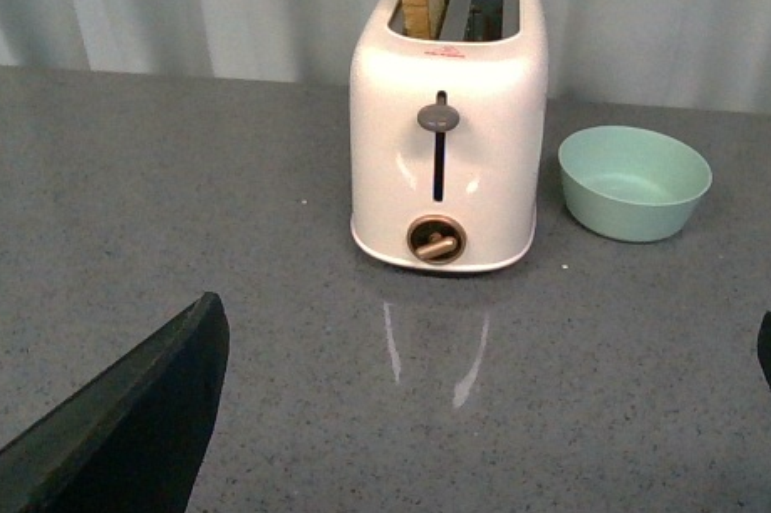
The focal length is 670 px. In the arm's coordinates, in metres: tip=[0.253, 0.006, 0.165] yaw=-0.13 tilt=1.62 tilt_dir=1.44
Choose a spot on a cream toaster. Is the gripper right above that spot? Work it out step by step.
Cream toaster: at (450, 108)
Going straight down, the gripper lands: below the picture
Gap right in the picture: about 0.008 m
Gap up in the picture: about 0.280 m
Picture right, in the arm's axes = (cos(yaw), sin(yaw)) = (cos(-0.13), sin(-0.13)) = (0.992, -0.130)
Picture up, in the arm's axes = (-sin(yaw), cos(yaw)) = (0.130, 0.992)
Move = gap right * picture right + gap up * picture up = 0.008 * (0.992, -0.130) + 0.280 * (0.130, 0.992) = (0.044, 0.277) m
Target = tip + move = (0.253, 0.006) + (0.044, 0.277) = (0.297, 0.283) m
Distance to move = sqrt(0.044^2 + 0.277^2) = 0.280 m
Lined up (within 0.02 m)? 0.280 >= 0.02, so no
